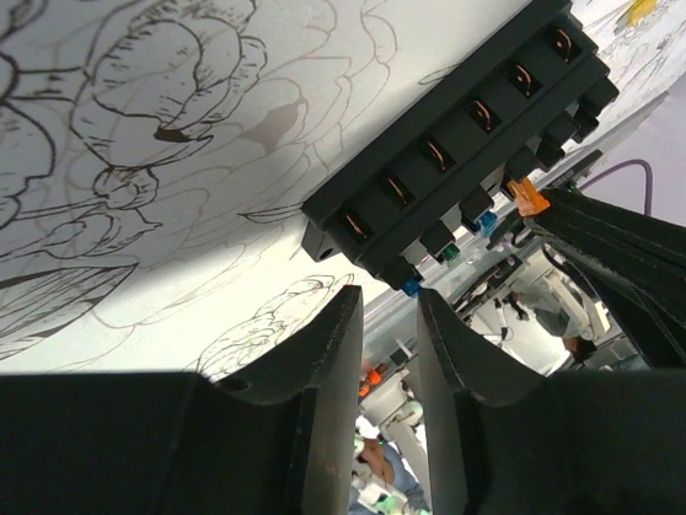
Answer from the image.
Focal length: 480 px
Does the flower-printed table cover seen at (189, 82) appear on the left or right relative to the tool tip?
Relative to the gripper, the flower-printed table cover is on the left.
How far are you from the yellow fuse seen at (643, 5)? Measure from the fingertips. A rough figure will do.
The gap between the jaw tips and the yellow fuse seen at (643, 5) is about 0.17 m.
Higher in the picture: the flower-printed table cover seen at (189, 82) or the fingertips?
In the picture, the flower-printed table cover seen at (189, 82) appears higher than the fingertips.
